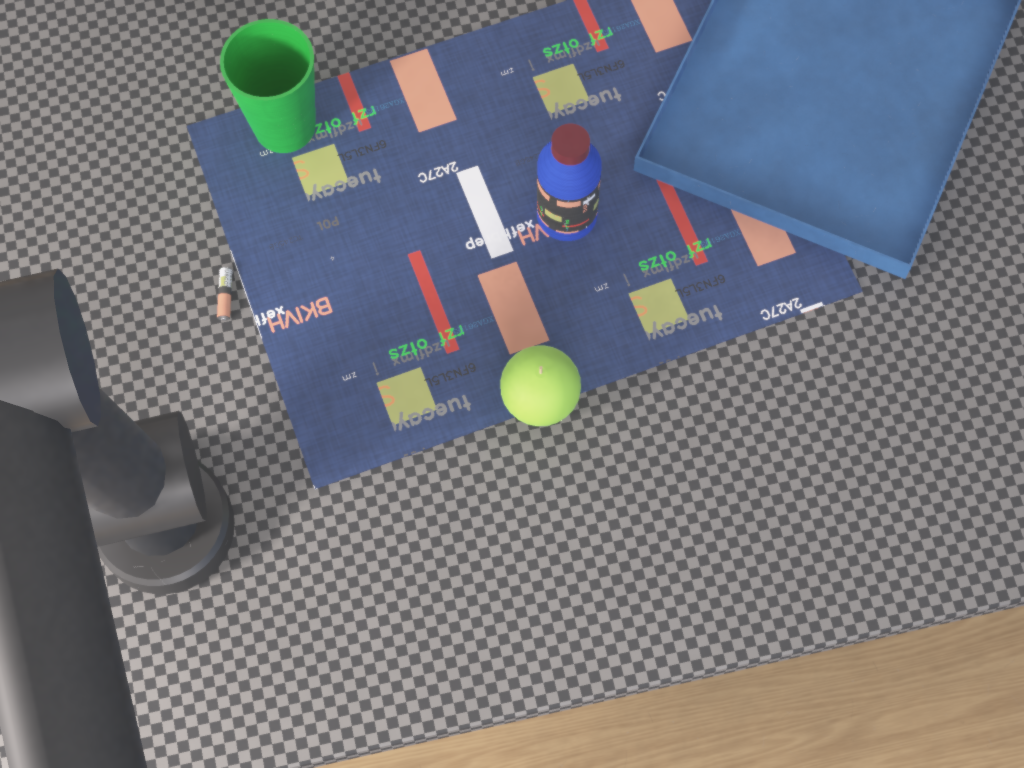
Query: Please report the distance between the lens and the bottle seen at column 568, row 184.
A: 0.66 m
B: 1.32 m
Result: B
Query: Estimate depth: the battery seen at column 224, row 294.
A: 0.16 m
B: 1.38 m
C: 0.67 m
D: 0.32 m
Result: B
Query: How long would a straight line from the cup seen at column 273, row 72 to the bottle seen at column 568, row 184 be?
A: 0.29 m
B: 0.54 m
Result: A
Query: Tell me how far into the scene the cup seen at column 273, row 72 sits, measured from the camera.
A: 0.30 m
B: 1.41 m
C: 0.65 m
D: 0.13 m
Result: B
